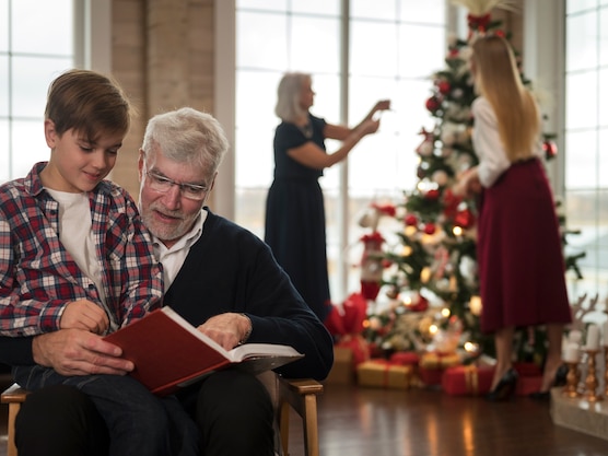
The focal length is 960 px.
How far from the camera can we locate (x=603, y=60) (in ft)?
20.3

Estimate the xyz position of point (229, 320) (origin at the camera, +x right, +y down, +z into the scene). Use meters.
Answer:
(-0.17, 0.21, 2.13)

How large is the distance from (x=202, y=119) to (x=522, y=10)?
476 centimetres

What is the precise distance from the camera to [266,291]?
7.82 feet

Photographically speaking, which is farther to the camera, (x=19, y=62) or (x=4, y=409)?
(x=19, y=62)

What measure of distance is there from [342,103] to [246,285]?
408cm

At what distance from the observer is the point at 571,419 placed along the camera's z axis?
13.5 ft

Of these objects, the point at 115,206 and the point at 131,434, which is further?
the point at 115,206

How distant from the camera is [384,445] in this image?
3779 millimetres

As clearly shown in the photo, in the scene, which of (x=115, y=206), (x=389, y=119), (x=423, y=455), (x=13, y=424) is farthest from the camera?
(x=389, y=119)

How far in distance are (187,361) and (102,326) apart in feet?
0.70

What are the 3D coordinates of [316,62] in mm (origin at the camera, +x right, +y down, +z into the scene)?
(82, -1082, 6309)

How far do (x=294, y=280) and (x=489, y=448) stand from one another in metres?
1.84

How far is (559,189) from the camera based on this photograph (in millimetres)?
6502

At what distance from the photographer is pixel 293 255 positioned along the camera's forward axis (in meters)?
5.30

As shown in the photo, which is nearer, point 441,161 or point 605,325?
point 605,325

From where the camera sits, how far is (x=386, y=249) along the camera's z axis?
6.22m

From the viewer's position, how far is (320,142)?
5.40 meters

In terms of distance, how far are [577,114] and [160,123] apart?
184 inches

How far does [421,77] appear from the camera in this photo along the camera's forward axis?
666cm

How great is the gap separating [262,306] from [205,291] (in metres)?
0.15

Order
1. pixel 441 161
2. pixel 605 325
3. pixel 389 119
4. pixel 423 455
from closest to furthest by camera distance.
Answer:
pixel 423 455 → pixel 605 325 → pixel 441 161 → pixel 389 119

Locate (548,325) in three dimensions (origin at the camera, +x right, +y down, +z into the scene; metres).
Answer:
(1.20, 0.48, 4.75)
